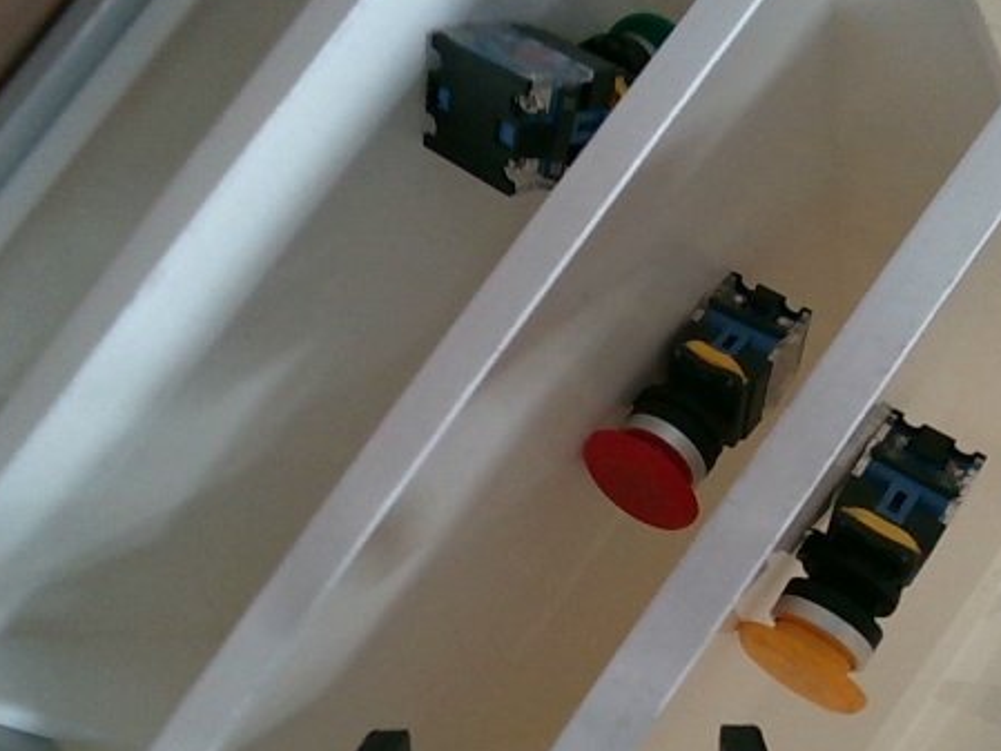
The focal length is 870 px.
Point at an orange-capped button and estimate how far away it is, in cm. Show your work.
Location: (812, 654)
Edges: (745, 620), (866, 700)
Apparent size = sqrt((866 - 745)^2 + (700 - 620)^2) = 145 px
Actual size: about 3.8 cm
Distance from the camera = focal length * actual size / apparent size = 870 * 3.8 / 145 = 22.8 cm
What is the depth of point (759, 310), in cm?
26.4
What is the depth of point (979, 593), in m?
0.42
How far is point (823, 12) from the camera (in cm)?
20.5
